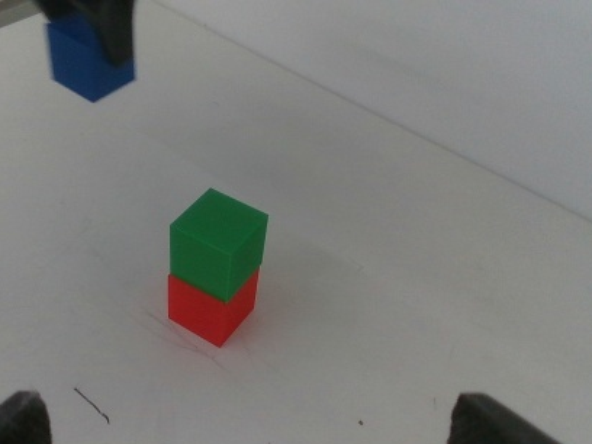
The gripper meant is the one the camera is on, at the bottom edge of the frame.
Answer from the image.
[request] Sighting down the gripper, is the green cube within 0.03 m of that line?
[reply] no
